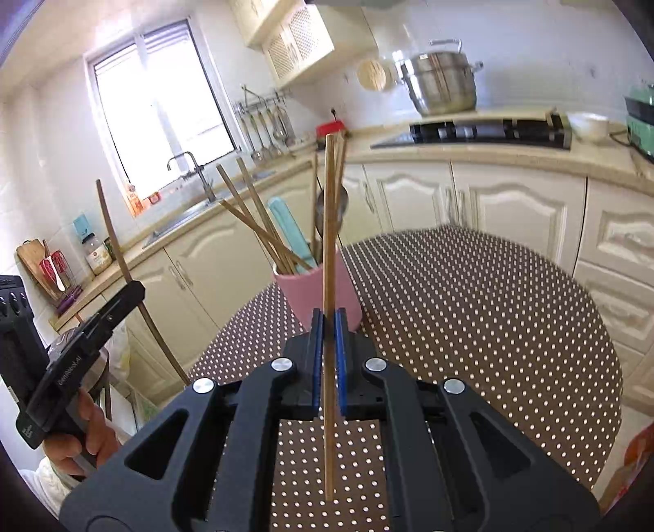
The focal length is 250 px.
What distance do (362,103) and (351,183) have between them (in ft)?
2.167

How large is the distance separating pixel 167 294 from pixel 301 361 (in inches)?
44.45

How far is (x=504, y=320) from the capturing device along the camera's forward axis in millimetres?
231

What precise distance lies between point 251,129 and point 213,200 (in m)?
0.590

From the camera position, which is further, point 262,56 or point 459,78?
point 262,56

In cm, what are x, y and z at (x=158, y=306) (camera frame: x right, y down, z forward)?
(-76.3, 23.3, 93.7)

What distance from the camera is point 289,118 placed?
153.2cm

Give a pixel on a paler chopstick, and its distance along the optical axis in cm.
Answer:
(329, 229), 12.7 cm

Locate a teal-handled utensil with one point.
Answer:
(288, 229)

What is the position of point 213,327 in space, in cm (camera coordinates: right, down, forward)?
(-56.5, 35.9, 111.9)

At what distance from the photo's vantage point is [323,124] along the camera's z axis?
1623 millimetres

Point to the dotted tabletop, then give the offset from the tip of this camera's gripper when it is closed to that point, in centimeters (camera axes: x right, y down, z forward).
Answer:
(470, 311), offset (16.9, 3.2, 13.5)

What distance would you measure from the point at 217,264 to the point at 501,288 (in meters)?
1.073

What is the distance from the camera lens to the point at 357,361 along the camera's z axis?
8.0 centimetres

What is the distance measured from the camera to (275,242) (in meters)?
0.263

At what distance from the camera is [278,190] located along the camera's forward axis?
114.4cm

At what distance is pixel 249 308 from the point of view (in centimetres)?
42.0

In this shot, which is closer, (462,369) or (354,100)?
(462,369)

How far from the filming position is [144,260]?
869mm

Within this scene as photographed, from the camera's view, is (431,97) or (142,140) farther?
(142,140)

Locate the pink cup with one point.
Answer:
[317,293]
